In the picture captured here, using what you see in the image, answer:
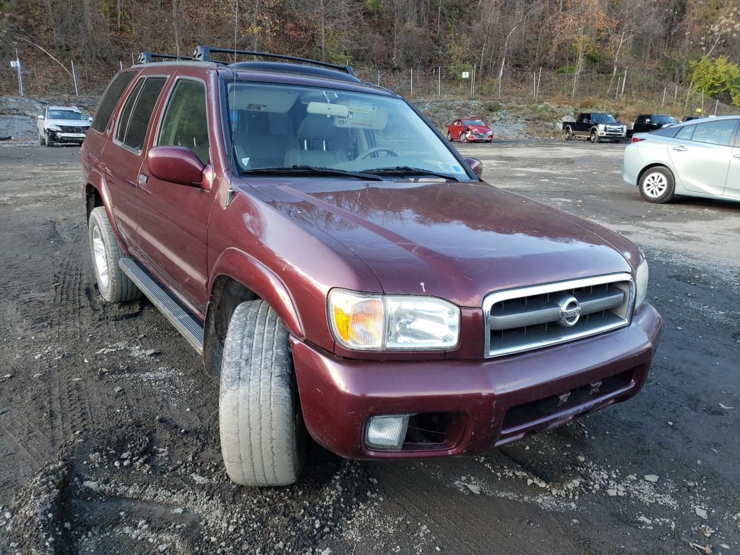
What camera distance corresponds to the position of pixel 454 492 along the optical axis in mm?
2377

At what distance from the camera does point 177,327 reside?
2967mm

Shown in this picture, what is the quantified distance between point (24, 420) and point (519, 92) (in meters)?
45.6

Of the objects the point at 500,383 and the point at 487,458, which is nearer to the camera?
the point at 500,383

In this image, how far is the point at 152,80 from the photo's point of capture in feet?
12.3

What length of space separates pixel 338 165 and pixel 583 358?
161 cm

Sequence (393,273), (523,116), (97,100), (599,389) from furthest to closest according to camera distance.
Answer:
(523,116)
(97,100)
(599,389)
(393,273)

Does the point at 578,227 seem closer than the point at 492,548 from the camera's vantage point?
No

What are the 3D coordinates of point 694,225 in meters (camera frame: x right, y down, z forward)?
(4.63, -0.75, 7.89)

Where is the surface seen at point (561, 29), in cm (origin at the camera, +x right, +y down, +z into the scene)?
(1638, -2129, 4734)

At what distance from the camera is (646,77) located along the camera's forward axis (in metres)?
49.0

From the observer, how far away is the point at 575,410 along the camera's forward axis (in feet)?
7.16

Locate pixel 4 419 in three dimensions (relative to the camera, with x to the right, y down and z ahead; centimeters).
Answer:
(-185, 72, 280)

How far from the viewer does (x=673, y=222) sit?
26.4 ft

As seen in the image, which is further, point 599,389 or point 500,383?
point 599,389

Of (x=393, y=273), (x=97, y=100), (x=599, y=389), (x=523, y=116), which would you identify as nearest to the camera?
(x=393, y=273)

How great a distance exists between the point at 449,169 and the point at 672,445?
192 cm

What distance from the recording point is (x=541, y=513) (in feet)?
7.45

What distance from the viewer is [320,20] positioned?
40500mm

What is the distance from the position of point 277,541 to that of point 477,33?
51816 millimetres

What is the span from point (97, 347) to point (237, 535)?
2.09 m

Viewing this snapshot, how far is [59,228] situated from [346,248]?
20.7ft

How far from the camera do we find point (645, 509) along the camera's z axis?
91.1 inches
